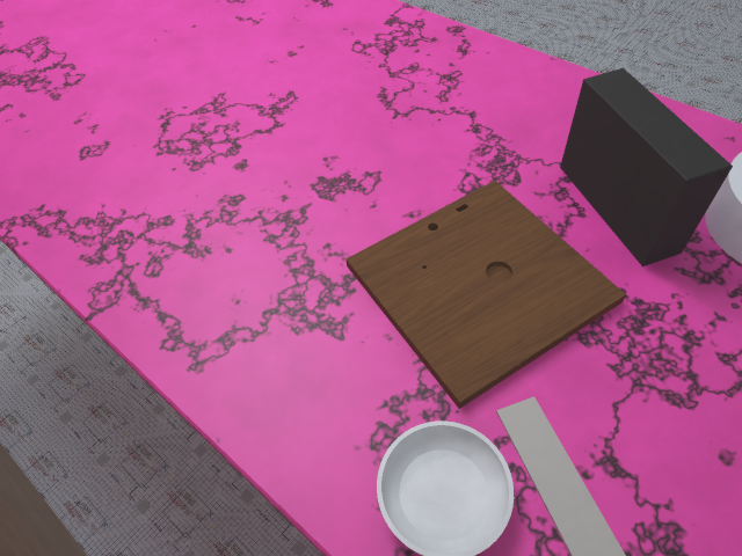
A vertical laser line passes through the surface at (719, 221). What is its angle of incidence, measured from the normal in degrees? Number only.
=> 90
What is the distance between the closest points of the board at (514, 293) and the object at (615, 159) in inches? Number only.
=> 1.6
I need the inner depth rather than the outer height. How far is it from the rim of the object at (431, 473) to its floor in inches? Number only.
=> 0.6
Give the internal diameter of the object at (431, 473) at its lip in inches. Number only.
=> 3.2
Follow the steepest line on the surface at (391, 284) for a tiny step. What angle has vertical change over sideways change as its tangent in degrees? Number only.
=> 0
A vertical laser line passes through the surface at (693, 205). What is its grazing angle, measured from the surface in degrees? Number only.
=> 0
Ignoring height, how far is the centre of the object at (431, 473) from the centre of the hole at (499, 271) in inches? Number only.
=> 7.4
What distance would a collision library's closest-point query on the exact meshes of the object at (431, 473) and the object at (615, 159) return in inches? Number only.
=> 8.5
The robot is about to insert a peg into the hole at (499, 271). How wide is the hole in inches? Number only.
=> 0.9
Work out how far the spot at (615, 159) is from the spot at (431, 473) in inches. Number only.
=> 11.6
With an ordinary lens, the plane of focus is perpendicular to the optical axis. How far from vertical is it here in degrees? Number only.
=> 53
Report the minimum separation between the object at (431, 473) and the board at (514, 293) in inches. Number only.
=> 0.8
